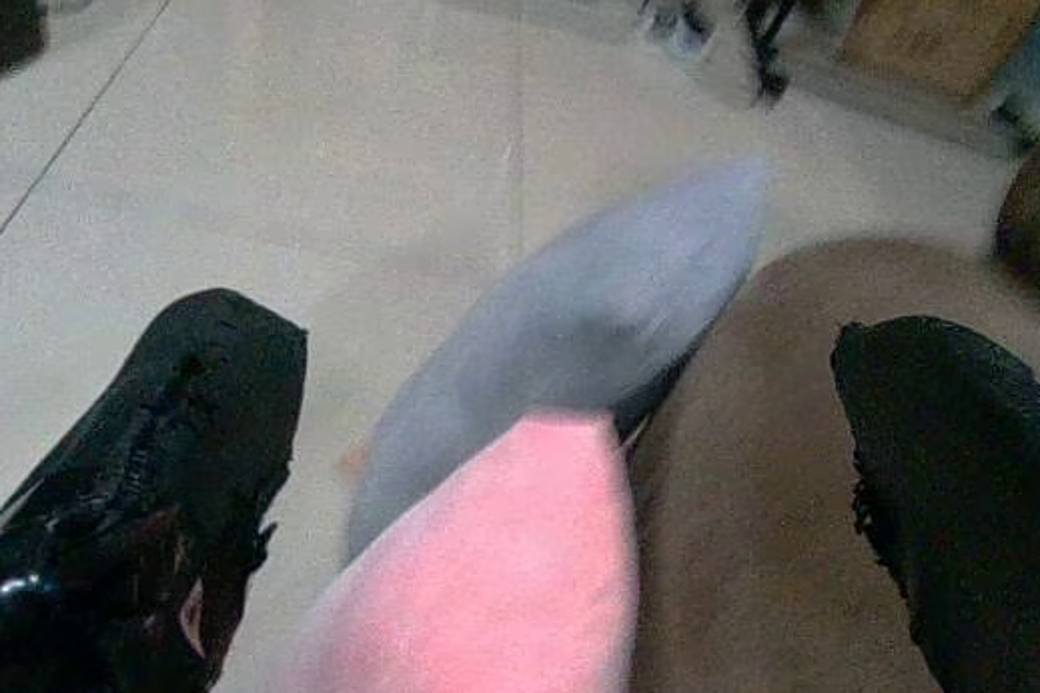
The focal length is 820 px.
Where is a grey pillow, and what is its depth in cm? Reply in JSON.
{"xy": [570, 319], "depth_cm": 47.7}
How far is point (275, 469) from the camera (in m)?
0.092
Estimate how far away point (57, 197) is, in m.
0.947
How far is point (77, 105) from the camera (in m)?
1.069
